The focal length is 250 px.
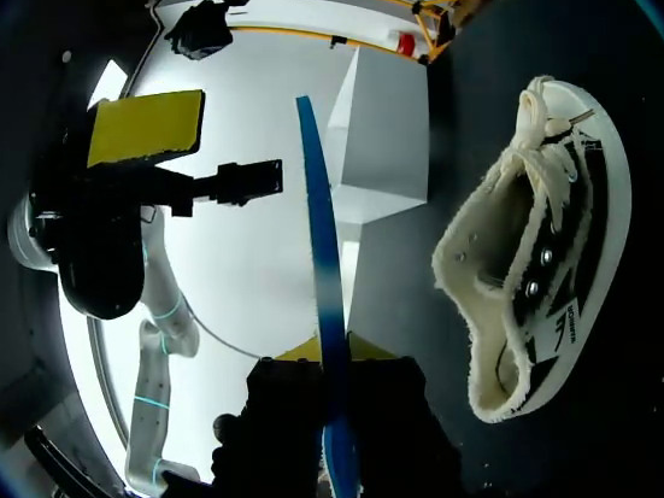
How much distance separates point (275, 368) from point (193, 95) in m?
0.10

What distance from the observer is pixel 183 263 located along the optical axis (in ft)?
4.91

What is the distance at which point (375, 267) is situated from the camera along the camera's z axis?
1.915 ft

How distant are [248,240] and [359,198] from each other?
4.205 ft

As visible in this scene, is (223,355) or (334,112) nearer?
(334,112)

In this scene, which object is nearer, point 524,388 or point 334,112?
point 524,388

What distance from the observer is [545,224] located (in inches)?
3.62

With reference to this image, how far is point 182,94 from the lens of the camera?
6.3 cm

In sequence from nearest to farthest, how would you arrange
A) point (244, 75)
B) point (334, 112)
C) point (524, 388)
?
point (524, 388) → point (334, 112) → point (244, 75)

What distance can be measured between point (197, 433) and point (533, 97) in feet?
8.18

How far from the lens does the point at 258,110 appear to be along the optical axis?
4.935 feet

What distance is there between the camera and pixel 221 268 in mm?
1541

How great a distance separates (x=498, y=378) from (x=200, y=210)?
1705 mm

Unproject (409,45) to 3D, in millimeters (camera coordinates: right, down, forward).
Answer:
(607, -1632, 1487)

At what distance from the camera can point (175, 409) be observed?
1.46m

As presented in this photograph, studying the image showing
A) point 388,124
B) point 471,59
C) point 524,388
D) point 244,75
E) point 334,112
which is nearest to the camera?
point 524,388

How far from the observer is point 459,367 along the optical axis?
0.24 m

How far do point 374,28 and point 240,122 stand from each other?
1.37 meters

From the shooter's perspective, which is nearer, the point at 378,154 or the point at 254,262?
the point at 378,154

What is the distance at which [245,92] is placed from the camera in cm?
147.6

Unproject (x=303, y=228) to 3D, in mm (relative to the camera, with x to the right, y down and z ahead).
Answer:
(-185, -131, 1613)

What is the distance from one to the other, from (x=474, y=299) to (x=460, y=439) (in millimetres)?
189

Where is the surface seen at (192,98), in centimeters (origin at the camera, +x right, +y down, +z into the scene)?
(-4.7, -5.0, 6.4)
